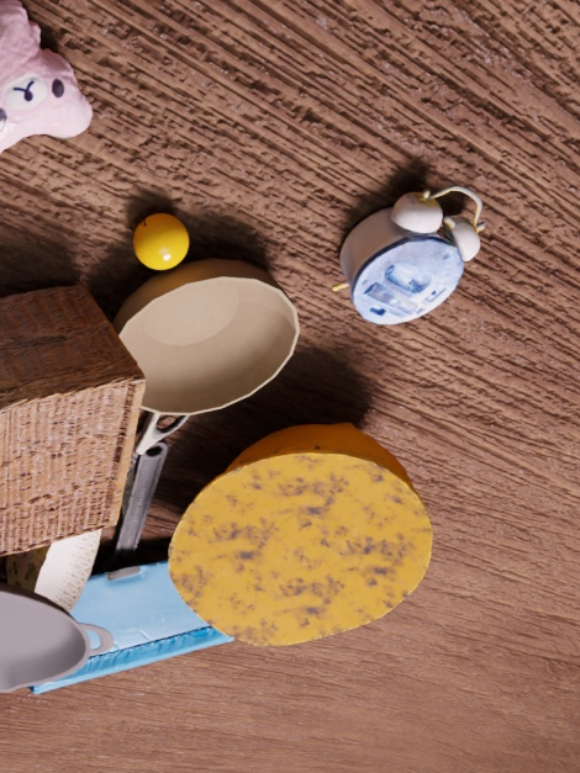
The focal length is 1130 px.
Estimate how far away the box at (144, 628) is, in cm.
117.5
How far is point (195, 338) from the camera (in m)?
0.865
